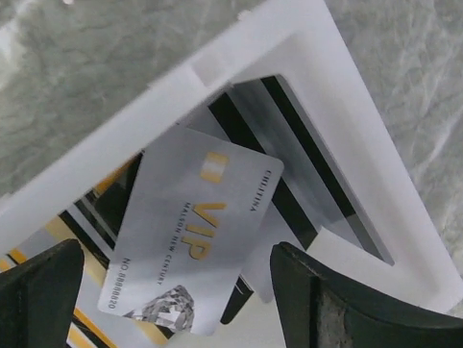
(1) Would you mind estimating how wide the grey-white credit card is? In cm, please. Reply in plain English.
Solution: About 5.5 centimetres across.
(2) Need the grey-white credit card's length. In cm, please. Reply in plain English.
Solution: Approximately 8.5 centimetres.
